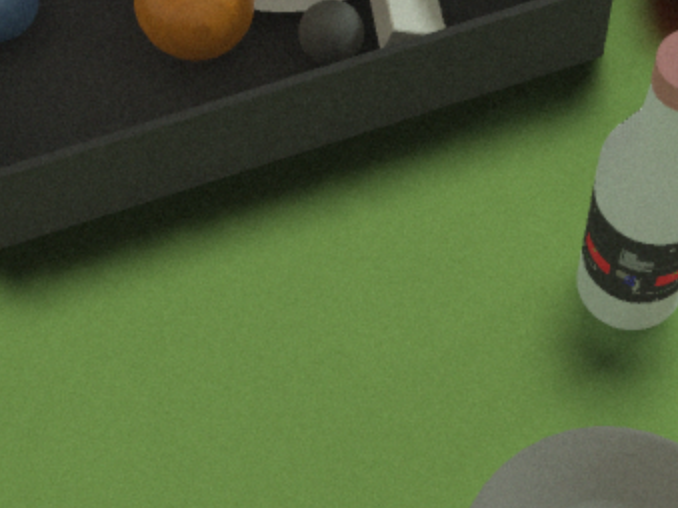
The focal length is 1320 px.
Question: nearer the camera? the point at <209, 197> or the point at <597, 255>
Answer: The point at <597, 255> is nearer the lens.

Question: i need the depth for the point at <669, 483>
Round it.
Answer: I'd say 68 cm.

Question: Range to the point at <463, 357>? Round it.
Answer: It's roughly 73 cm from the lens.

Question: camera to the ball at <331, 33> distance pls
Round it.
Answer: 78 cm from the camera.

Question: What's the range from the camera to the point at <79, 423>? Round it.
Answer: Estimated at 74 cm.

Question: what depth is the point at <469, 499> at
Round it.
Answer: I'd say 70 cm.

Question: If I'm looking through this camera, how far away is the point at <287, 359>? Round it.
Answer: The point at <287, 359> sits about 74 cm away.

